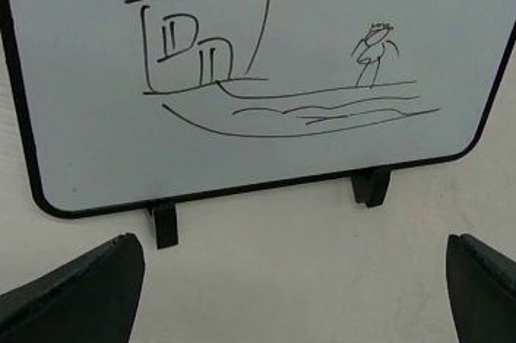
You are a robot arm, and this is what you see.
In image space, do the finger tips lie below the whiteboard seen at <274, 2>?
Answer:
yes
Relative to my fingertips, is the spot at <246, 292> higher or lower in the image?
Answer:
lower
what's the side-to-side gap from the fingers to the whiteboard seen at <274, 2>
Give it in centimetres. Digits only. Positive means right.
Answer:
-1.8
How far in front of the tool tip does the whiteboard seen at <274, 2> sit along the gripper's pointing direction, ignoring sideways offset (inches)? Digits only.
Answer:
6.9
